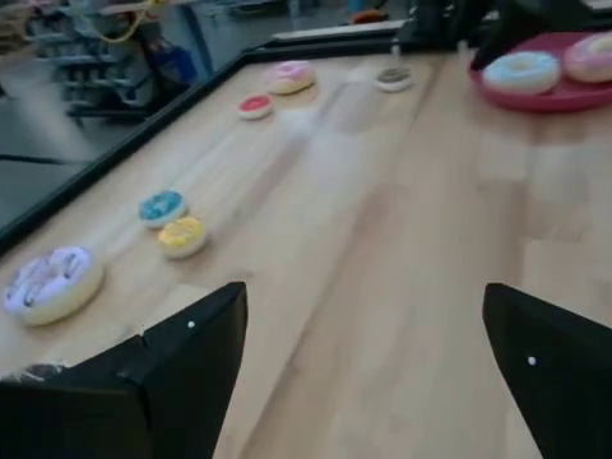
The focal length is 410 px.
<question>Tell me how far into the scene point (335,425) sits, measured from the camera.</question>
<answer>~9.2 in</answer>
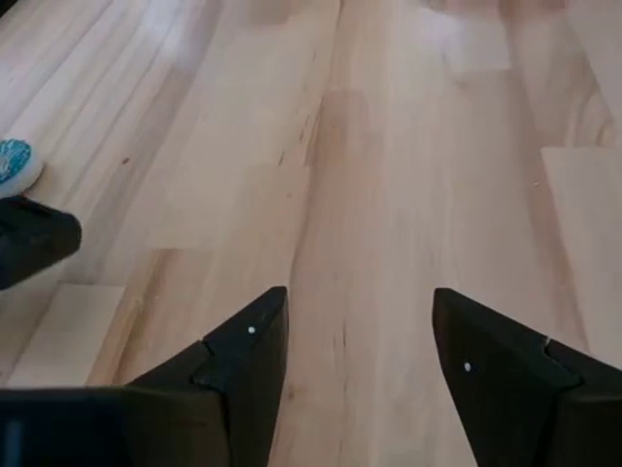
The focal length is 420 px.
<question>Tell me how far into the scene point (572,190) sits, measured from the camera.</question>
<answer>~8.7 in</answer>
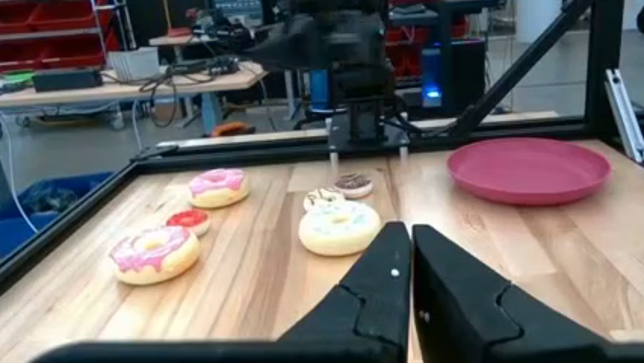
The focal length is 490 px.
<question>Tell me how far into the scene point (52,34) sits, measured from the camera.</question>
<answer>~145.9 in</answer>
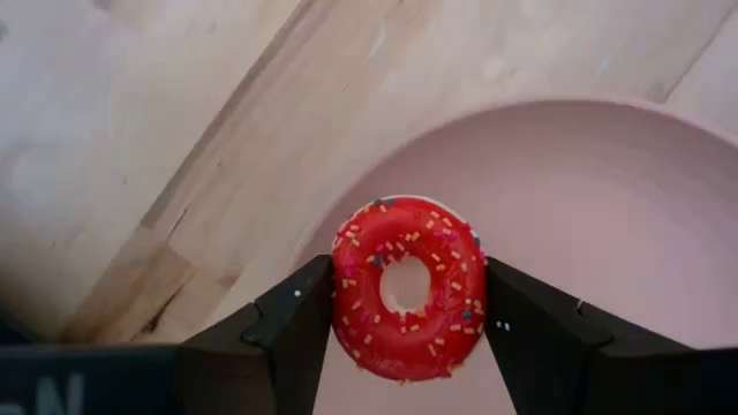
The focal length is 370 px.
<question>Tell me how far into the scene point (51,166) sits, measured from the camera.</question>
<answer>~5.7 in</answer>
